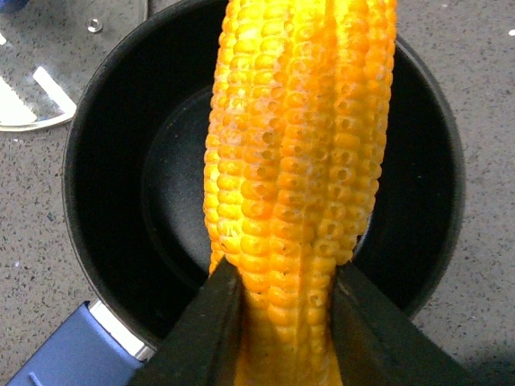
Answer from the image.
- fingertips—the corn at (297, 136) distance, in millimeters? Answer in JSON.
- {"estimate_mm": 37}
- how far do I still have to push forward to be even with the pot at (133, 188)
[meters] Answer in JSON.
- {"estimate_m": 0.106}
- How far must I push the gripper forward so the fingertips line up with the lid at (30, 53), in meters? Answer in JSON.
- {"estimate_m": 0.175}
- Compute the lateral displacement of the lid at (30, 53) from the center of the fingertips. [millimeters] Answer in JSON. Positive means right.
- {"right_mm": -154}
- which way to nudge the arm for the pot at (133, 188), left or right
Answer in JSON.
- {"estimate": "left"}
